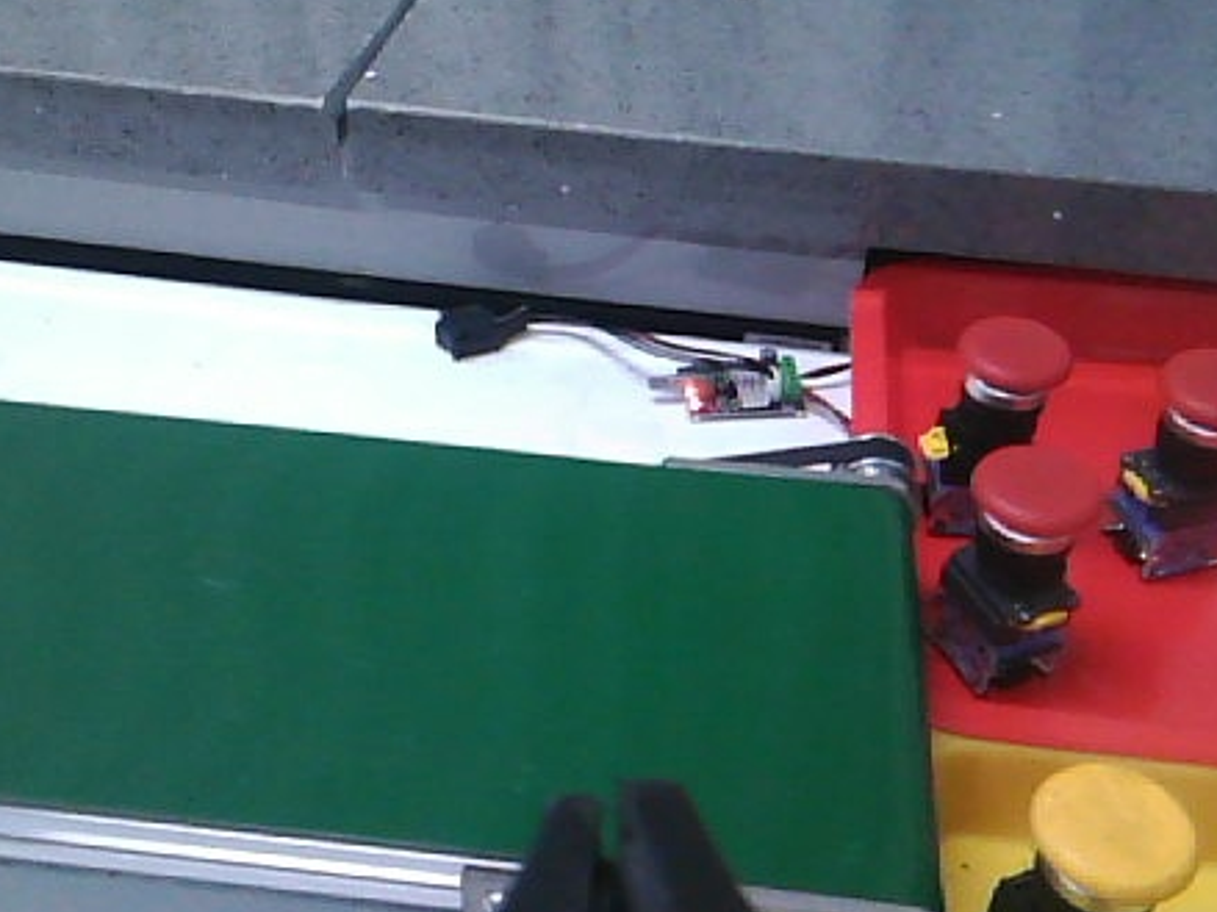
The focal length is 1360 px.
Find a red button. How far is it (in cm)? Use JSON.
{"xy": [1018, 356], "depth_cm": 45.3}
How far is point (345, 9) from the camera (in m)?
0.617
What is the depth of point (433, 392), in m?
0.569
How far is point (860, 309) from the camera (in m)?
0.560
